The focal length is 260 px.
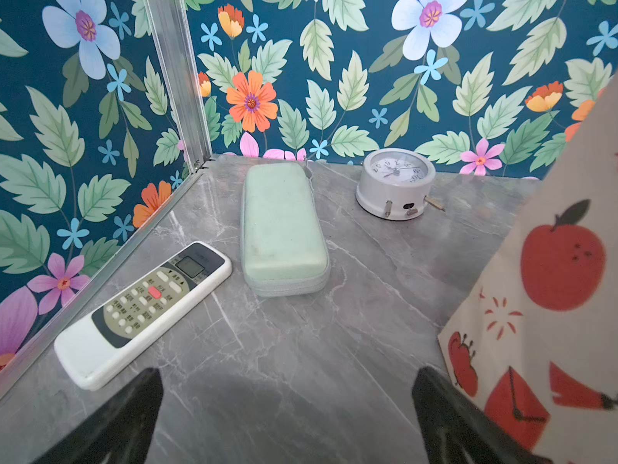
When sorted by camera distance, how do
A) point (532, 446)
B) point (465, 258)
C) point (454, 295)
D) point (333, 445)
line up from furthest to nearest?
point (465, 258) > point (454, 295) > point (333, 445) > point (532, 446)

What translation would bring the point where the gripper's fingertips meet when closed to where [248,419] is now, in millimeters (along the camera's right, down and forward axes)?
(-30, 58, 66)

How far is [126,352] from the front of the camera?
0.171 metres

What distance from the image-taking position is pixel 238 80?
40.8 centimetres

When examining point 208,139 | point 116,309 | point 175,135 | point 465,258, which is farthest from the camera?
point 208,139

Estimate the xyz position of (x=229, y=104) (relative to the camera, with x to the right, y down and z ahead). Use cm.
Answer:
(-13.6, -20.2, 43.1)

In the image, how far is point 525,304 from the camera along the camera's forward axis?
0.121m

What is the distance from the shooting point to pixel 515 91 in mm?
377

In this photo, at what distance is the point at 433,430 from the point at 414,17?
1.371ft

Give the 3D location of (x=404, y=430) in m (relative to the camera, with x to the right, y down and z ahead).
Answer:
(0.057, 0.113, 0.160)

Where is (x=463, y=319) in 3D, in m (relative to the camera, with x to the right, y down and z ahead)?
(0.095, 0.051, 0.167)

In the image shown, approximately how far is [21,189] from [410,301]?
1.199 ft

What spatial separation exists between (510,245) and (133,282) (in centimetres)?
28.5

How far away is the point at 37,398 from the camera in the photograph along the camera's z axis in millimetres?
159

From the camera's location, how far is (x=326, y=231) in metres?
0.295

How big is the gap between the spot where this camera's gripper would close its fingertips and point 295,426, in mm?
88

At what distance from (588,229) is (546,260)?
19 mm

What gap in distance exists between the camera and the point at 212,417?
0.519 feet

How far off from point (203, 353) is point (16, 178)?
9.03 inches

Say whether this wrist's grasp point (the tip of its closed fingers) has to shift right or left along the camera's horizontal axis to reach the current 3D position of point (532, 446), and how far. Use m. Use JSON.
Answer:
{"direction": "right", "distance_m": 0.096}

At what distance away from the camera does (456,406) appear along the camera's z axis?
0.241 ft

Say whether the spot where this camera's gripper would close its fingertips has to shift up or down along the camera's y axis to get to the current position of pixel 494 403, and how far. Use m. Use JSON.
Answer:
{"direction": "down", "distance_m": 0.026}

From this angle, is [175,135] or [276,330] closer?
[276,330]

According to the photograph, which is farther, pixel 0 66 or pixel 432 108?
pixel 432 108

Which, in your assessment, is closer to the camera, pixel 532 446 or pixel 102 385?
pixel 532 446

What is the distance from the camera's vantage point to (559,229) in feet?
0.358

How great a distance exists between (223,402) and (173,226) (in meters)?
0.199
